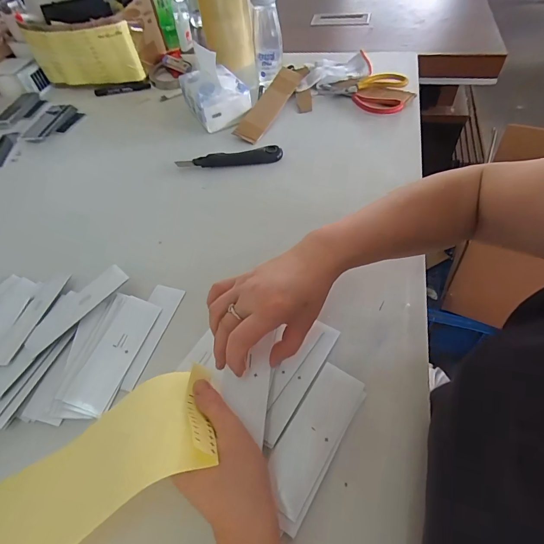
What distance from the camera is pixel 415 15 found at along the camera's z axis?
93.1cm

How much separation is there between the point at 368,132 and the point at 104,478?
62.7 cm

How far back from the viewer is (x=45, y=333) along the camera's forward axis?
40.9cm

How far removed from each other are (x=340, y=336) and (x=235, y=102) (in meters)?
0.489

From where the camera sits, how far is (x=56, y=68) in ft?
2.589

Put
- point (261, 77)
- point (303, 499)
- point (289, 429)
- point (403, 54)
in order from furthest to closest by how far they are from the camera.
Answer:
point (403, 54) → point (261, 77) → point (289, 429) → point (303, 499)

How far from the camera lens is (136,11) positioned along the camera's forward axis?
0.753m

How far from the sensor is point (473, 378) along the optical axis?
264 mm

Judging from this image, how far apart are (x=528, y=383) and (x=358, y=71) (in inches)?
27.57

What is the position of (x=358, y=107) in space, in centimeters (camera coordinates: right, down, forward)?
(16.4, -31.4, 65.7)

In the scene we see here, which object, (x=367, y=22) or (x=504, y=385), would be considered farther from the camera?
(x=367, y=22)

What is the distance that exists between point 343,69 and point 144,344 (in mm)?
664

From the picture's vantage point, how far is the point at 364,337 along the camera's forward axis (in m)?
0.385

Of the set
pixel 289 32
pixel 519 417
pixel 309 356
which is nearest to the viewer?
pixel 519 417

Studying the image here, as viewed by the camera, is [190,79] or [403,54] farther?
[403,54]

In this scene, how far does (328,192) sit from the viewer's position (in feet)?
1.816

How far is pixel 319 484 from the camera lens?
309 mm

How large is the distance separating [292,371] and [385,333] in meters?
0.116

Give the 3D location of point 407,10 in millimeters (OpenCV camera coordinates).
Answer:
(376, -728, 961)

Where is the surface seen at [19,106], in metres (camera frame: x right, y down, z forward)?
(-0.572, -0.375, 0.782)

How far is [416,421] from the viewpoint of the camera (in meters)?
0.339

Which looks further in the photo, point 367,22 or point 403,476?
point 367,22

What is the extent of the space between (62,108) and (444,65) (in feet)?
2.819
